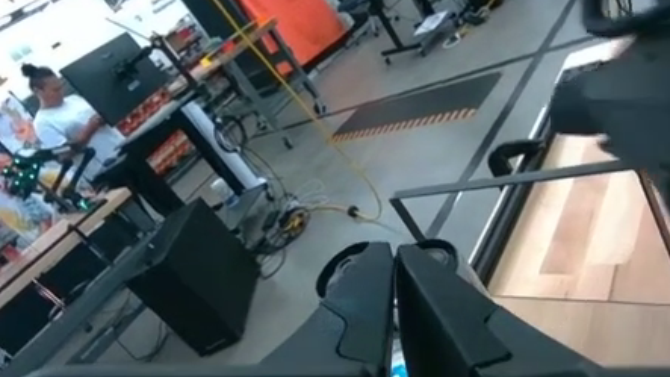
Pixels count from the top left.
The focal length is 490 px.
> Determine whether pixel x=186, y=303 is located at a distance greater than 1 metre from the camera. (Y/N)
Y
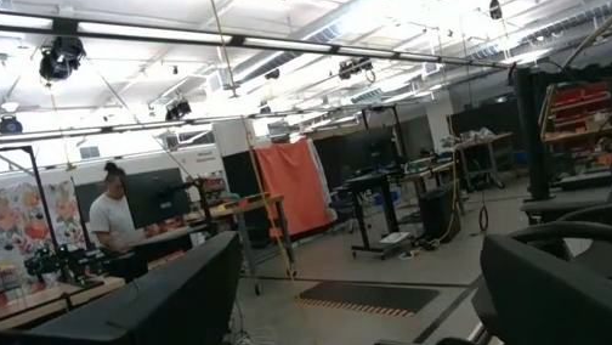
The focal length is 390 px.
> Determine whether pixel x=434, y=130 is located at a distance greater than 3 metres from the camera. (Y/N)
Y
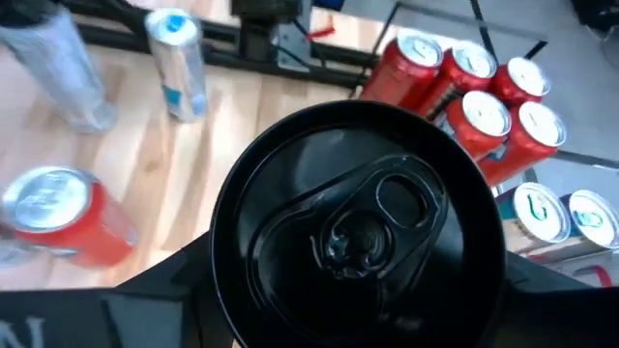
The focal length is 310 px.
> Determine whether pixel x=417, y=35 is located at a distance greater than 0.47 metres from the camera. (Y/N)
N
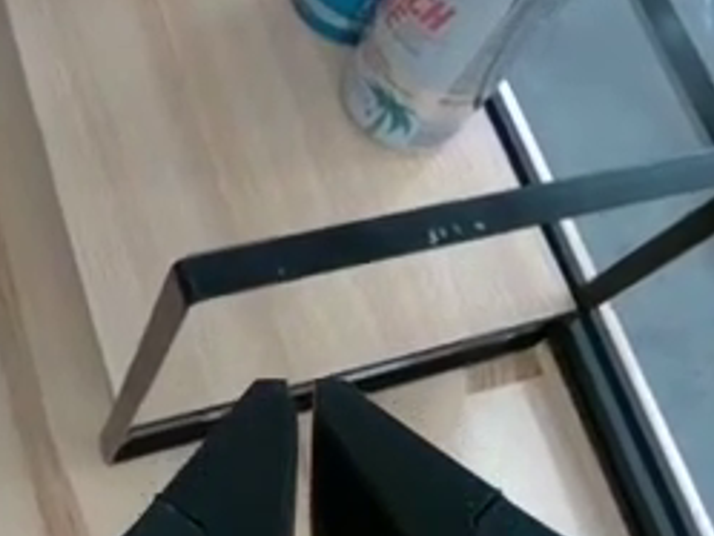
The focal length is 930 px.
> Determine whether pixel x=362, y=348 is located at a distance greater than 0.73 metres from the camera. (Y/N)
N
